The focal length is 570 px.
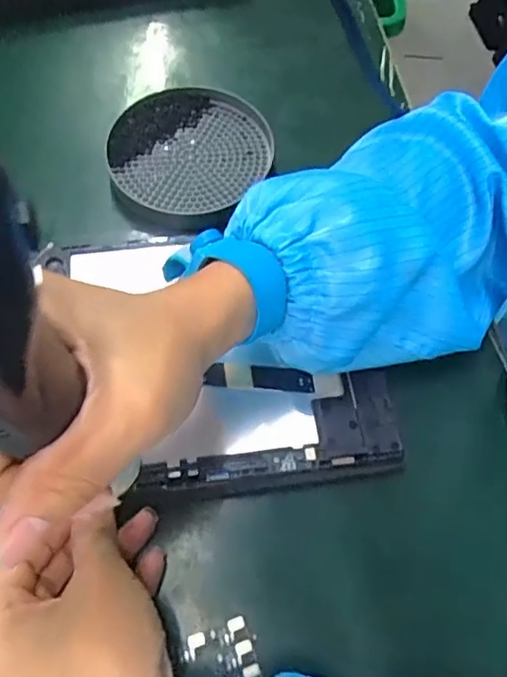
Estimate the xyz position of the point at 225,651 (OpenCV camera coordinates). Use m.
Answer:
(-0.013, 0.146, 0.280)

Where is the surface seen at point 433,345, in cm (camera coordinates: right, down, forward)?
(9.5, 0.3, 30.8)

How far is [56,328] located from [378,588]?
20.2cm

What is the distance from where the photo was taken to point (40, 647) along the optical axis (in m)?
0.21

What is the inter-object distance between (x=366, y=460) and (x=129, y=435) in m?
0.17

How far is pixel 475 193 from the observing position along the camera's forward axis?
0.969ft

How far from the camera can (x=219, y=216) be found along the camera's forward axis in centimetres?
36.2

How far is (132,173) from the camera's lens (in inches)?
14.72

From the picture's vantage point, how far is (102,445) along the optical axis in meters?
0.17

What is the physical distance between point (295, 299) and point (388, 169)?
92mm

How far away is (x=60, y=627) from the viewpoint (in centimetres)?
22.1

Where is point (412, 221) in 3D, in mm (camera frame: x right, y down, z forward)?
(76, -56, 271)

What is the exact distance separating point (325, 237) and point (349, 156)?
2.92 inches

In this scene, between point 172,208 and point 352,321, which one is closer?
point 352,321

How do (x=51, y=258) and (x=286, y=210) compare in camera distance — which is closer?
(x=286, y=210)

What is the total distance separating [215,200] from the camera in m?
0.37

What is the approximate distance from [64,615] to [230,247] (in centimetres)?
16.3

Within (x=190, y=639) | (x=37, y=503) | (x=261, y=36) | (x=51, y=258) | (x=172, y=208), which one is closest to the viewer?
(x=37, y=503)

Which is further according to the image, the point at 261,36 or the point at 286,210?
the point at 261,36

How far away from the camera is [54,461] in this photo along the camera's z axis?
0.16 meters

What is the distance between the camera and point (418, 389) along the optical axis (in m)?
0.38

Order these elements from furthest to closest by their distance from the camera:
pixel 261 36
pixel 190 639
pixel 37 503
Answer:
pixel 261 36 → pixel 190 639 → pixel 37 503

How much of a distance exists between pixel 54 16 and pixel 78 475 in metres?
0.43
